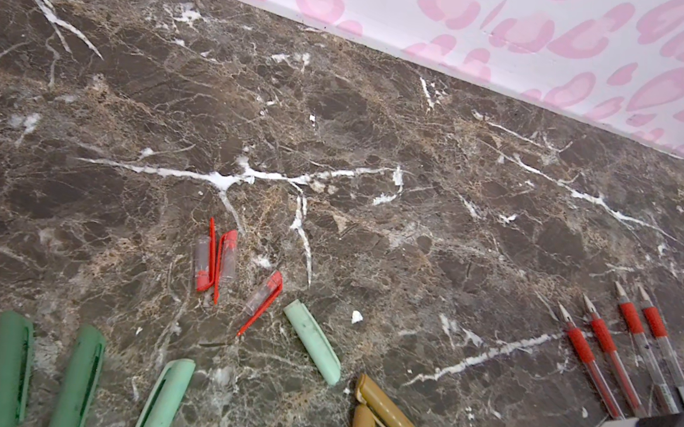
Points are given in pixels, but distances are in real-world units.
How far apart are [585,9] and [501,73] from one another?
100mm

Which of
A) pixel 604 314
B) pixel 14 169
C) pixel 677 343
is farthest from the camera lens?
pixel 677 343

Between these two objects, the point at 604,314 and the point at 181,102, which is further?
the point at 604,314

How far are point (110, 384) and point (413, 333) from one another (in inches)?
8.78

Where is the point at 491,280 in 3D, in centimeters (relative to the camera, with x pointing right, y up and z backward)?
(13.5, -6.0, -39.3)

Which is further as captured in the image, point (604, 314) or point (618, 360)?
point (604, 314)

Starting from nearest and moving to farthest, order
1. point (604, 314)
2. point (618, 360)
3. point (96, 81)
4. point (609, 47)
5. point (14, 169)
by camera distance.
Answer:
1. point (14, 169)
2. point (96, 81)
3. point (618, 360)
4. point (604, 314)
5. point (609, 47)

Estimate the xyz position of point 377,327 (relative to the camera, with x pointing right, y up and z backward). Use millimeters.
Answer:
(25, -84, -312)

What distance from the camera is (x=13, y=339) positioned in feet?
0.606

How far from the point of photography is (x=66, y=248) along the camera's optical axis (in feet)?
0.733

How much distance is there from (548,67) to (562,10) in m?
0.082

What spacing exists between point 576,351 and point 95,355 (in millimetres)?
414

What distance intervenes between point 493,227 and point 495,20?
23.6 cm

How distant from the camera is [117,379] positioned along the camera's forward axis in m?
0.210

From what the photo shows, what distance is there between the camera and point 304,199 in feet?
1.075

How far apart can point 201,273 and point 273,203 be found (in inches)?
3.31

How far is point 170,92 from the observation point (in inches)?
12.11

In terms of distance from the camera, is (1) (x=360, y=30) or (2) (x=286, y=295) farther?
(1) (x=360, y=30)

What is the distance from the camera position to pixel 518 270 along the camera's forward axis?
0.417 m

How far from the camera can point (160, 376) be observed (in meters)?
0.218

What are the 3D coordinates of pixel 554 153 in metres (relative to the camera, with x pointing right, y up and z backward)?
(0.256, 0.068, -0.540)

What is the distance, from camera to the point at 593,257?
0.485 metres

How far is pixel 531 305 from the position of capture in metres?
0.405
